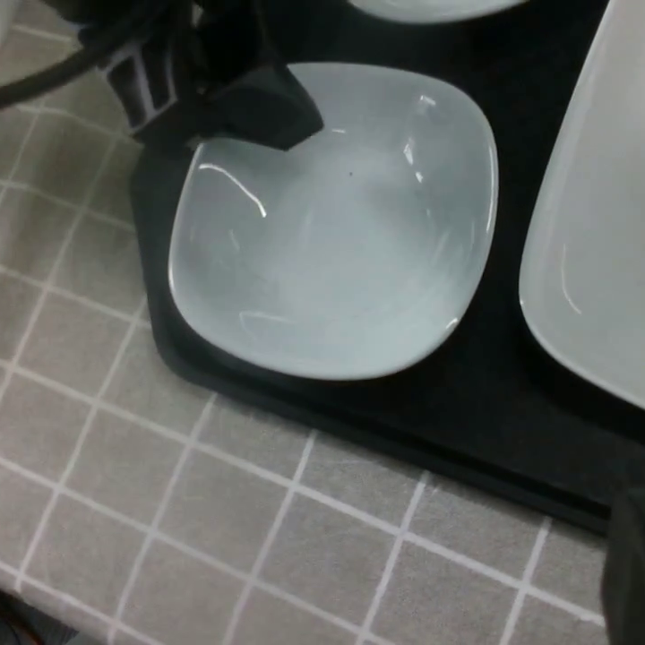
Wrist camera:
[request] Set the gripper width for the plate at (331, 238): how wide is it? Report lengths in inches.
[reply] 5.0 in
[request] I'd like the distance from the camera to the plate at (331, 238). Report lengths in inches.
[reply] 13.1 in
